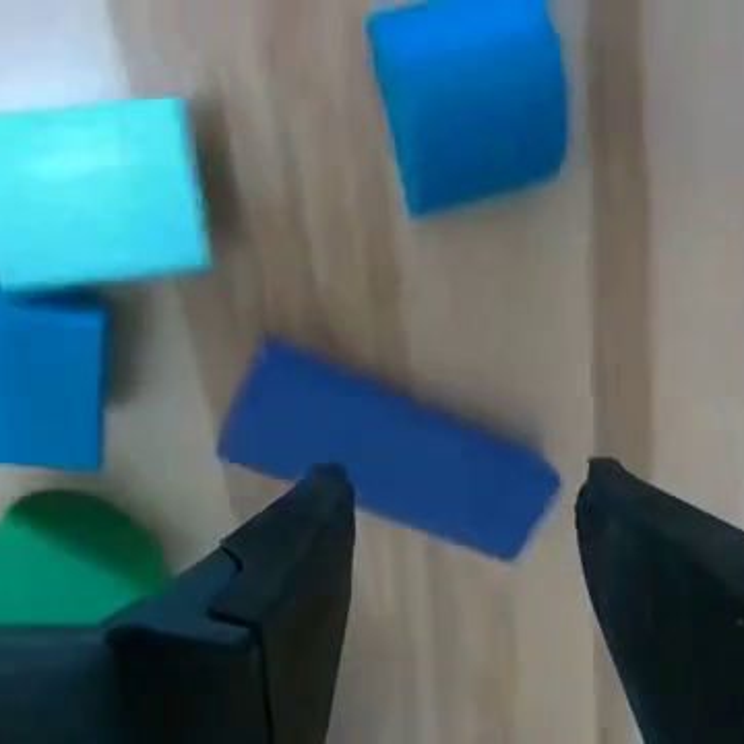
Q1. Would cropping away the right half of this picture keep the teal cube @ column 81, row 191 in view?
1) yes
2) no
A1. 1)

Q2. Excluding the object nearer the left edge of the view, which one remains, the teal cube @ column 81, row 191 or the dark blue bar?
1) the dark blue bar
2) the teal cube
A2. 1)

Q3. Is it accurate to tell a viewer of this photo that the green block @ column 46, row 563 sits on the right side of the dark blue bar?
1) yes
2) no
A3. 2)

Q4. To get the green block @ column 46, row 563 more centred, should the arm rotate the camera a bit right?
1) no
2) yes
A4. 1)

